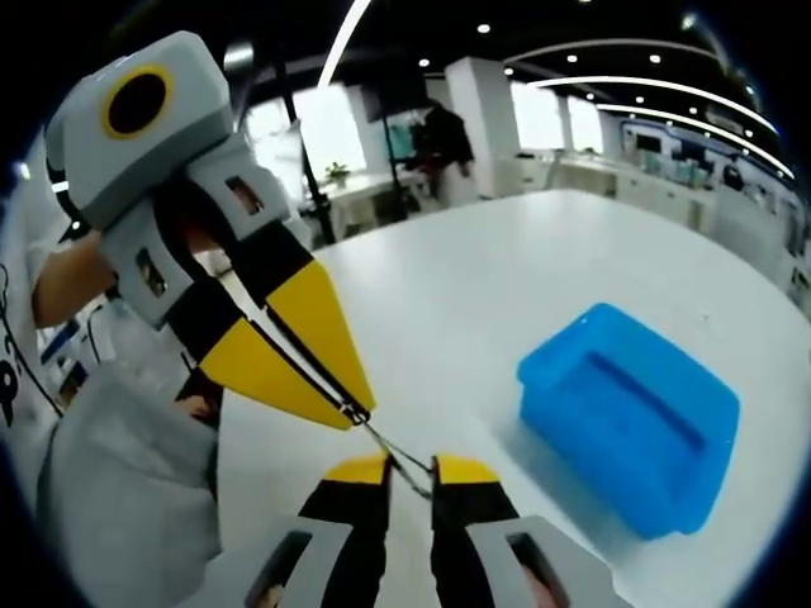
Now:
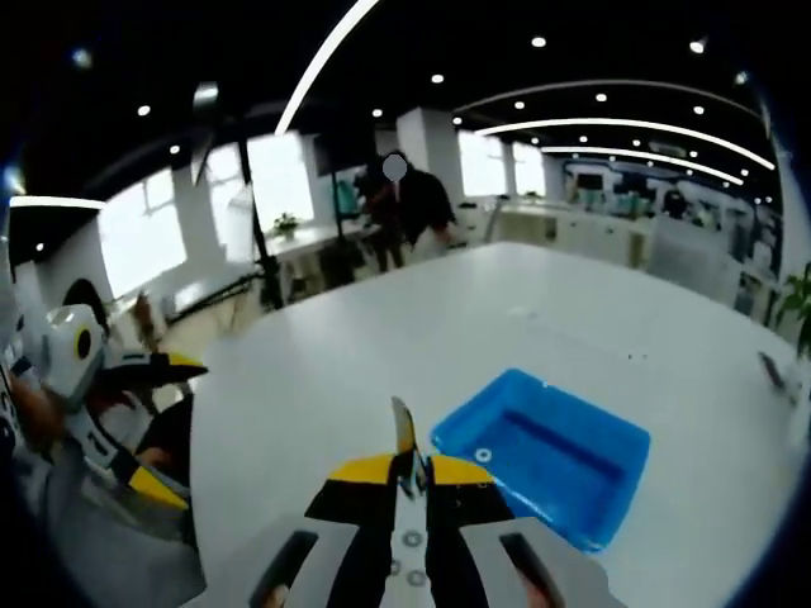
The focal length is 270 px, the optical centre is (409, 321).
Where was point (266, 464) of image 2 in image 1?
hidden
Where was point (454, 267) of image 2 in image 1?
[516, 209]
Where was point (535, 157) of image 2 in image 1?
[591, 114]
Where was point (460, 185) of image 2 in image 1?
[515, 136]
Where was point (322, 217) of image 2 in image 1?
[374, 164]
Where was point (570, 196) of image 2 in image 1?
[629, 156]
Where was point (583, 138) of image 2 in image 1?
[640, 99]
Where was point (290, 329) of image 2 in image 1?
[345, 263]
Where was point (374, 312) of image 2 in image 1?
[437, 245]
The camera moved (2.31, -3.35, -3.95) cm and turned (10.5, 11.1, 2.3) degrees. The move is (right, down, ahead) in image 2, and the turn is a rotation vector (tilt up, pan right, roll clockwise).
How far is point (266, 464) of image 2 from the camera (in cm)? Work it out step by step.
Match in image 1: hidden, so can't triangulate
Depth by eye ≈ 24.0 cm
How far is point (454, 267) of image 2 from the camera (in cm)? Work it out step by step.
Match in image 1: (516, 209)
Lens distortion: too large to triangulate
Depth by eye ≈ 78.9 cm
